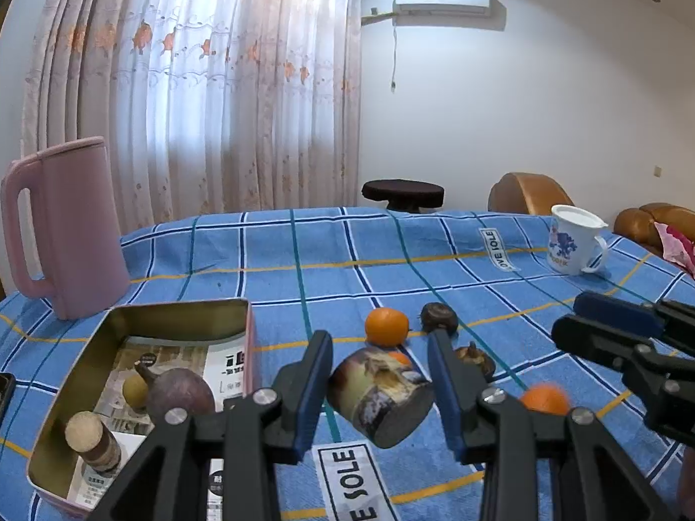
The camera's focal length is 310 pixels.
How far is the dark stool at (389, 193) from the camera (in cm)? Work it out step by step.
True size ≈ 59.3 cm
Edge pixels: (361, 190), (443, 200)
Size in the image = sqrt((443 - 361)^2 + (200 - 190)^2) = 83 px
Distance = focal length * true size / size in the image = 310 * 59.3 / 83 = 221.5 cm
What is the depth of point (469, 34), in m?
1.990
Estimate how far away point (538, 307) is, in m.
0.336
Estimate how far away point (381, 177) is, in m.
2.631
